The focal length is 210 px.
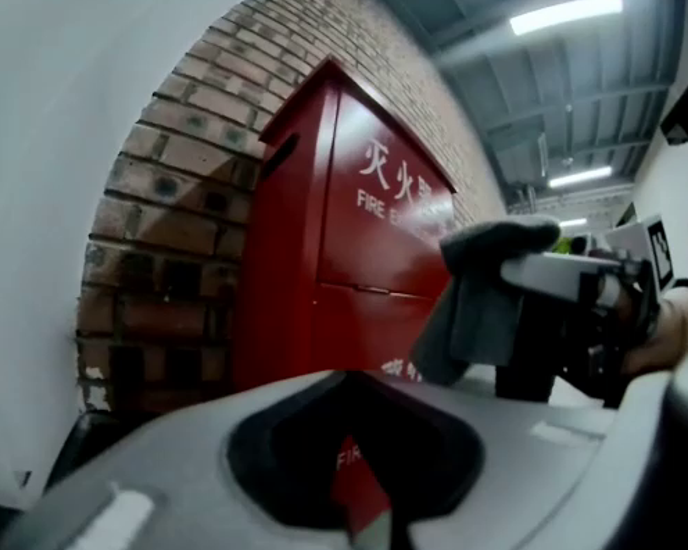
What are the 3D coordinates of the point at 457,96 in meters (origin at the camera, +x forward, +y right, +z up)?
(1.729, 1.284, 1.981)

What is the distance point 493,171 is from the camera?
2.65 m

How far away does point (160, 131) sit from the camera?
0.689ft

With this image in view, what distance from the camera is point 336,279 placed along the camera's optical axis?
0.559ft

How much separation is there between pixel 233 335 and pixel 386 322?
0.22m

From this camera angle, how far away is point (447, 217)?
1.172 feet

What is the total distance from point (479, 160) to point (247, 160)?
2.45 m

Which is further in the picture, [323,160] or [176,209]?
[176,209]

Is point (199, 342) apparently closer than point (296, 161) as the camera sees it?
No

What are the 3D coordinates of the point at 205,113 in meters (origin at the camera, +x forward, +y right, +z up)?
(0.253, -0.229, 0.270)

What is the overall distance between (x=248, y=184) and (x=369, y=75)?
68.8 centimetres

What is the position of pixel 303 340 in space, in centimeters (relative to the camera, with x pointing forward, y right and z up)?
(14.7, -3.0, -4.8)

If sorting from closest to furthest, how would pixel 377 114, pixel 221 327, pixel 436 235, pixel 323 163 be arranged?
pixel 323 163 → pixel 377 114 → pixel 221 327 → pixel 436 235

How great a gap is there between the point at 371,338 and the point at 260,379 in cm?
11.6

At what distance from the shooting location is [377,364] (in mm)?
203

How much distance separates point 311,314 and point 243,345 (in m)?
0.14

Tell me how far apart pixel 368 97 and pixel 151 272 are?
358 millimetres

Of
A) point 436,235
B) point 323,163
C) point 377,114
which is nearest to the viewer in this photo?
point 323,163

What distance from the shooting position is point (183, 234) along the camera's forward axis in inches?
9.70

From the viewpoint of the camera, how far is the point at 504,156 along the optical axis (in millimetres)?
2405

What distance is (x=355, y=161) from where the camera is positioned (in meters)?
0.20

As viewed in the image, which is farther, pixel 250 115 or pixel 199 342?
pixel 250 115

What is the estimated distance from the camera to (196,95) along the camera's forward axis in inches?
9.34
